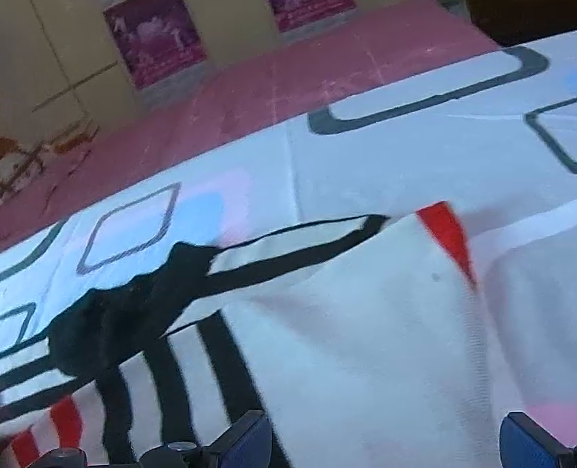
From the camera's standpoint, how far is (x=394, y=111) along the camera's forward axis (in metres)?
0.466

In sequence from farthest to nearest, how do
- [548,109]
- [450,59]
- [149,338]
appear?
[450,59], [548,109], [149,338]

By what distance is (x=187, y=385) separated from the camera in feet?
0.887

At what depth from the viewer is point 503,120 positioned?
15.12 inches

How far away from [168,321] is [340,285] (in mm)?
118

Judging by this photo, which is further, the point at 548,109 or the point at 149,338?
the point at 548,109

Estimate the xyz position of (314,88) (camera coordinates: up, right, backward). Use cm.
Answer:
(36.7, 5.6, -130.5)

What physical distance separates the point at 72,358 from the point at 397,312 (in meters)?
0.231

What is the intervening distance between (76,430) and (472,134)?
33.9 centimetres

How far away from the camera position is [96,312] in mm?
372

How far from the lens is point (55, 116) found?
236.1 centimetres

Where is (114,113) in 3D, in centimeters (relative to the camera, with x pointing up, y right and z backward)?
(58.1, -84.4, -239.9)

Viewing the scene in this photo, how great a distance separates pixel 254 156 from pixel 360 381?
0.304 m

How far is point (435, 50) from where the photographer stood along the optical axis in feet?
4.088

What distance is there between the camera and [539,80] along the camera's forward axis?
420 millimetres

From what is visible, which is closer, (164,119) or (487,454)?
(487,454)

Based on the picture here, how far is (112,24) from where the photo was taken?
219.0 cm

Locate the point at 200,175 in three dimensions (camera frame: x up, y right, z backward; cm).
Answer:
(5.7, -8.7, -51.2)

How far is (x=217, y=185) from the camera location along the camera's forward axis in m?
0.477

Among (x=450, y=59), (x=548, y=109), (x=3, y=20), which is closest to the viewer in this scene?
(x=548, y=109)

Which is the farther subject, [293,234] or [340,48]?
[340,48]

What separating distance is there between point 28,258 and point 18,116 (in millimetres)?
2036

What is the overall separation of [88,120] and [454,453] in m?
2.532
